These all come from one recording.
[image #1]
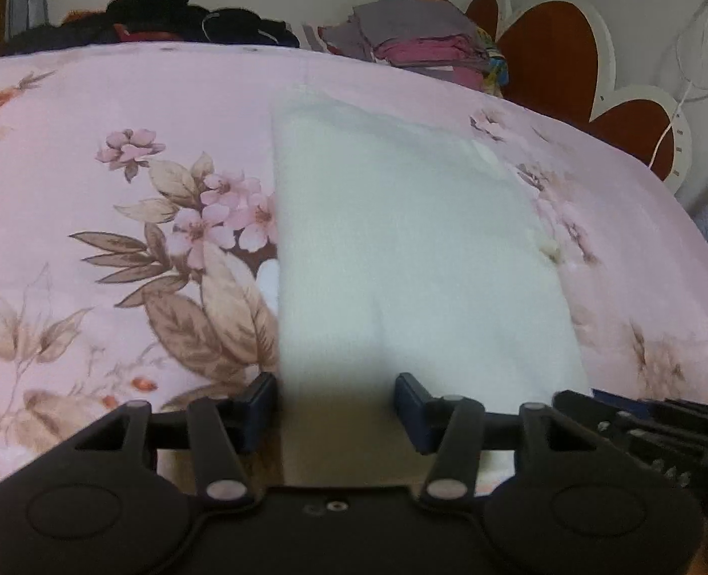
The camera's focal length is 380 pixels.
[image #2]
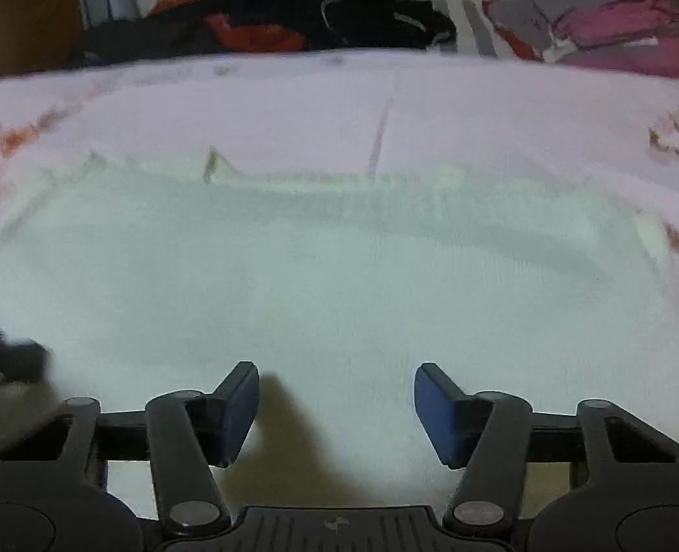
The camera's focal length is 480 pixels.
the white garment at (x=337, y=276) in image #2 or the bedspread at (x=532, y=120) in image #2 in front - The white garment.
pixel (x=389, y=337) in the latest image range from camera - 199 mm.
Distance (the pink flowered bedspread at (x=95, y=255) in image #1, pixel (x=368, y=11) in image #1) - 1634 mm.
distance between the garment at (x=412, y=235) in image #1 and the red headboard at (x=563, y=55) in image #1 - 1379 mm.
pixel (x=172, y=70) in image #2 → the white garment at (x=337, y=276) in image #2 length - 339 mm.
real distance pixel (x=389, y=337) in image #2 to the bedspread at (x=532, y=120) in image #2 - 220 mm.
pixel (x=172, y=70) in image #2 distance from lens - 435 mm.
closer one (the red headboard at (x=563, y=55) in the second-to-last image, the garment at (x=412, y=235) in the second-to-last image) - The garment.
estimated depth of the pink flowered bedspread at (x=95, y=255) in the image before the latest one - 159 mm.
